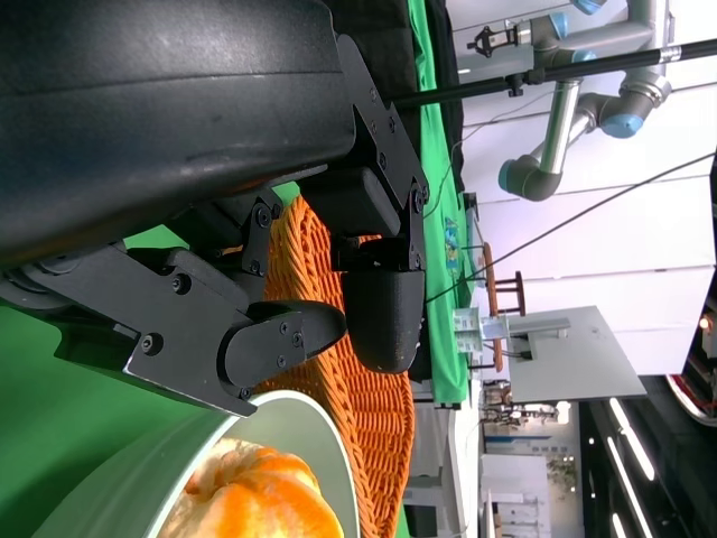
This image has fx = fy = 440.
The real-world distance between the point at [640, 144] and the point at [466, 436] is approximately 1.4 m.
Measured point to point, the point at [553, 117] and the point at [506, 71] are 0.3 m apart.
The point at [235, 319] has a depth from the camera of 0.1 m.
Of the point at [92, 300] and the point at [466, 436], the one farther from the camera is the point at [466, 436].
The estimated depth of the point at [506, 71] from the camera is 1.5 m.
